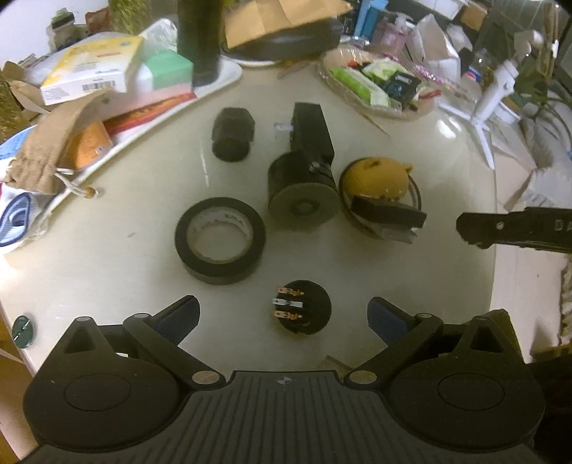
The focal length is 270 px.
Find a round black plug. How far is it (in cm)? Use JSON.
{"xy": [304, 311], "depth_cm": 18.1}
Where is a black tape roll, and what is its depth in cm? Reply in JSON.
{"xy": [220, 241], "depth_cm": 22.3}
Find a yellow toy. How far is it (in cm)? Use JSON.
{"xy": [375, 178], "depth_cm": 22.1}
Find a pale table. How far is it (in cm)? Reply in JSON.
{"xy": [125, 286], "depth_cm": 18.8}
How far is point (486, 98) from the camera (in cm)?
35.8
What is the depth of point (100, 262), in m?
0.193
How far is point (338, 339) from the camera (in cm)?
19.8
